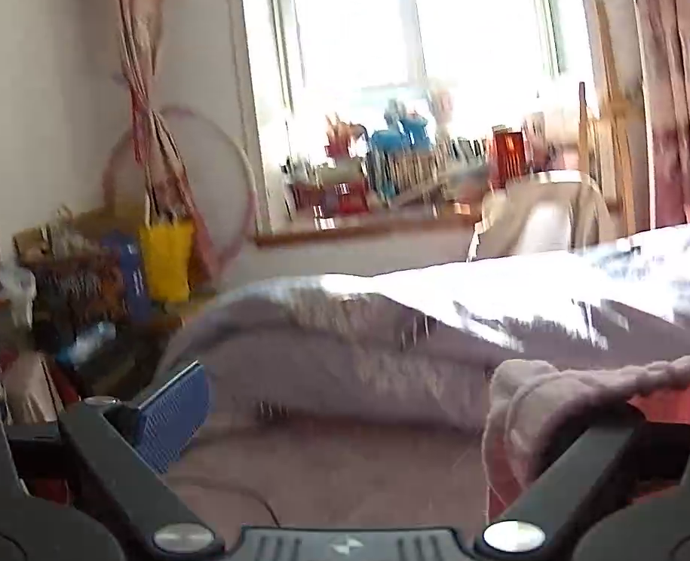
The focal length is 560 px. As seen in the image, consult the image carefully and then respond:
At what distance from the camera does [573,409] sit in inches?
3.92

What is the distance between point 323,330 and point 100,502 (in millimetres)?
827

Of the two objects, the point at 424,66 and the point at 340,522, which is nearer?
the point at 340,522

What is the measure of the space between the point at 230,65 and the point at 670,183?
73.14 inches

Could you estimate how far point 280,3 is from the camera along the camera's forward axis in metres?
2.737

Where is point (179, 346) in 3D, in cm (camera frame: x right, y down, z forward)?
(-29.9, 12.2, 99.0)

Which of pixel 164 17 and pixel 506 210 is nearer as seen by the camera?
pixel 506 210

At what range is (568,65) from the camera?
239.0 centimetres

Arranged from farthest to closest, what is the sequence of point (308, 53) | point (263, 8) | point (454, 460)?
point (308, 53), point (263, 8), point (454, 460)

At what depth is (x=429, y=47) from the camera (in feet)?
9.034

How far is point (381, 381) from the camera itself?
860mm

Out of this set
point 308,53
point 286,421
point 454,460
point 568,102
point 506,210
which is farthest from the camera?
point 308,53

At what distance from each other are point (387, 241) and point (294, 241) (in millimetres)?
400

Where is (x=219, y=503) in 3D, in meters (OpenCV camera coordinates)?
(-0.177, 0.317, 0.742)

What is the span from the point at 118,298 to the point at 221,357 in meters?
1.080

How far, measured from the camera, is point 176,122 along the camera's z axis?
7.612 ft

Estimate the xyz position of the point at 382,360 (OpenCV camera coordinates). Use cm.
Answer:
(5.8, 12.5, 86.9)

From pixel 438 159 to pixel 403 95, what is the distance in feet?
1.298

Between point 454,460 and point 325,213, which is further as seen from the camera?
point 325,213

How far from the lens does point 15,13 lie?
170.9cm

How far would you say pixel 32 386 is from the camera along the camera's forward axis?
4.745 ft

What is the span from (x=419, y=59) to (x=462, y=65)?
0.228 metres

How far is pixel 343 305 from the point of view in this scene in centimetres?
89.7
